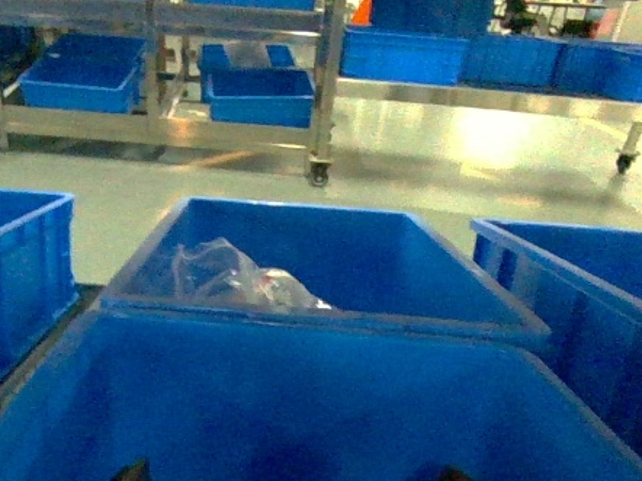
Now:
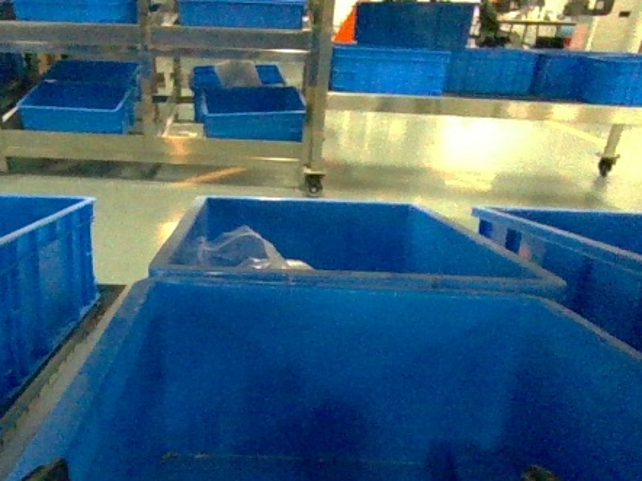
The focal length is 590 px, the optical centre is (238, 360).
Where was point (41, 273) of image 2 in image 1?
[6, 281]
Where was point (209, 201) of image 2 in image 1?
[193, 203]
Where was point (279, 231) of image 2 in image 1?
[266, 237]
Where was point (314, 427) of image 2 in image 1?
[272, 473]
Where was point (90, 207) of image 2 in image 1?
[69, 204]
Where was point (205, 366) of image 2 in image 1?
[156, 405]
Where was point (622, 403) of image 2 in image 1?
out of view
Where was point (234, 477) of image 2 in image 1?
out of view
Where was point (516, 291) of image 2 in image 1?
[494, 339]
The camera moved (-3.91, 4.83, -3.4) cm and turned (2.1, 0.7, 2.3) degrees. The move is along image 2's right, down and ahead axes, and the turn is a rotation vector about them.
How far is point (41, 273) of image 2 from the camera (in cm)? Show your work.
Same point in image 1: (6, 281)
Lens distortion: small
With the camera's turn undone = (6, 281) rotated by (-2.1, -0.7, -2.3) degrees = (-4, 312)
Disparity in x = -4 − 41 = -45 px
Pixels from centre = -4 − 238 = -242 px
Depth = (focal length × move right − pixels from centre × move ahead) / disparity = (590 × (-3.91) − (-242) × (-3.4)) / (-45) = (-2306.9 − 822.8) / (-45) = -3129.7 / (-45) = 69.5 cm
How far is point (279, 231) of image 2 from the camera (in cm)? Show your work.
Same point in image 1: (266, 237)
Lens distortion: small
With the camera's turn undone = (266, 237) rotated by (-2.1, -0.7, -2.3) degrees = (254, 259)
Disparity in y = 259 − 231 = 28 px
Pixels from centre = 259 − 360 = -101 px
Depth = (focal length × move down − pixels from centre × move ahead) / disparity = (590 × 4.83 − (-101) × (-3.4)) / 28 = (2849.7 − 343.4) / 28 = 2506.3 / 28 = 89.5 cm
